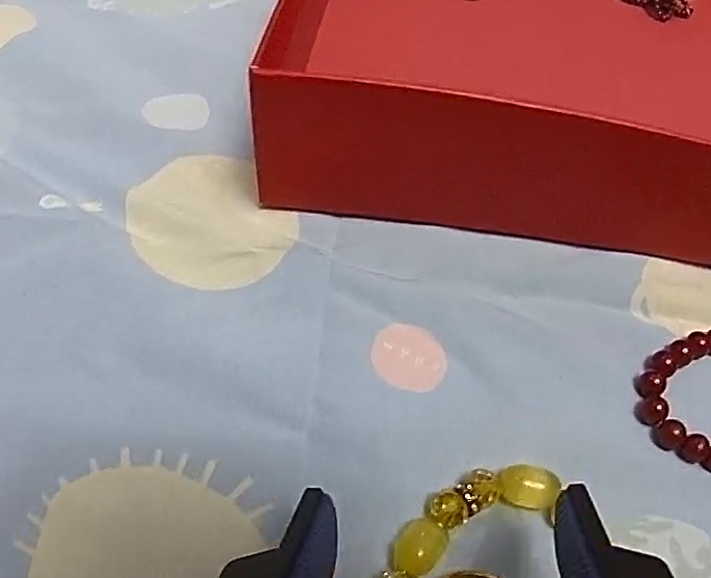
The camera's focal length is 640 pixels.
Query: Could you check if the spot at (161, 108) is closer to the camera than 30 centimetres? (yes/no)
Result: yes
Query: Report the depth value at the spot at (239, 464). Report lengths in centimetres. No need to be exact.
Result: approx. 14 centimetres
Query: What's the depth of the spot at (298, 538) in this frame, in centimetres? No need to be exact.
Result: approx. 10 centimetres
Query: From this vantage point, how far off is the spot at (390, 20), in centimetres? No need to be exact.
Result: approx. 25 centimetres
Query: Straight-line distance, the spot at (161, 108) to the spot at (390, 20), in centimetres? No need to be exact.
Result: approx. 10 centimetres
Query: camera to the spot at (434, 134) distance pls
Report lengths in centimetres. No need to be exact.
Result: approx. 15 centimetres
